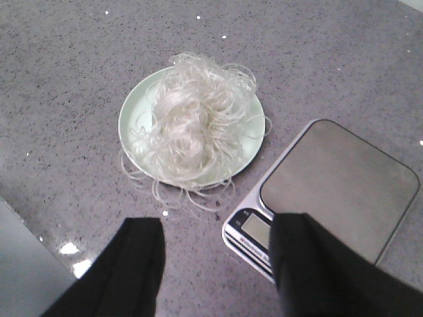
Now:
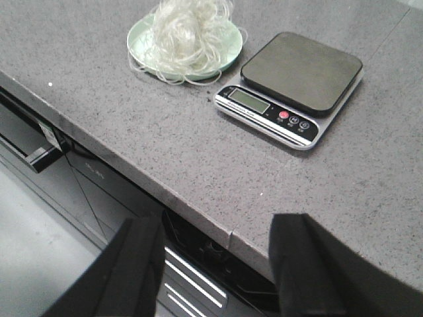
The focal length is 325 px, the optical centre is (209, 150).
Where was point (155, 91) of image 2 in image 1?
[152, 200]
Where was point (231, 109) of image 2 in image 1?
[244, 250]
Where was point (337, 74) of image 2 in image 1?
[385, 202]
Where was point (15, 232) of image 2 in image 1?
hidden
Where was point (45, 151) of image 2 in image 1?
hidden
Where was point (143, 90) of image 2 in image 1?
[137, 198]
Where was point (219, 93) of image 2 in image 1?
[230, 221]
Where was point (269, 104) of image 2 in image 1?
hidden
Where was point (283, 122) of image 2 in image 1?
hidden
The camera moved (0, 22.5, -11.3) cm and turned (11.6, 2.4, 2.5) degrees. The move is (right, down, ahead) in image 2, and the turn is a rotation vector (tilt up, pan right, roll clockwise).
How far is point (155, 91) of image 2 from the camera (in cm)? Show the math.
In image 1: (152, 200)
Lens distortion: small
Without the rotation = (152, 200) rotated by (-11.6, -2.4, -2.5) degrees = (138, 274)
Disparity in y = 274 − 91 = 183 px
Pixels from centre = 274 − 150 = 124 px
Depth = (focal length × move down − pixels from centre × move ahead) / disparity = (325 × 22.5 − 124 × (-11.3)) / 183 = (7312.5 − (-1401.2)) / 183 = 8713.7 / 183 = 47.6 cm
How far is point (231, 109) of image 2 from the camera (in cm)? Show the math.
In image 1: (244, 250)
Lens distortion: small
Without the rotation = (244, 250) rotated by (-11.6, -2.4, -2.5) degrees = (239, 326)
Disparity in y = 326 − 109 = 217 px
Pixels from centre = 326 − 150 = 176 px
Depth = (focal length × move down − pixels from centre × move ahead) / disparity = (325 × 22.5 − 176 × (-11.3)) / 217 = (7312.5 − (-1988.8)) / 217 = 9301.3 / 217 = 42.9 cm
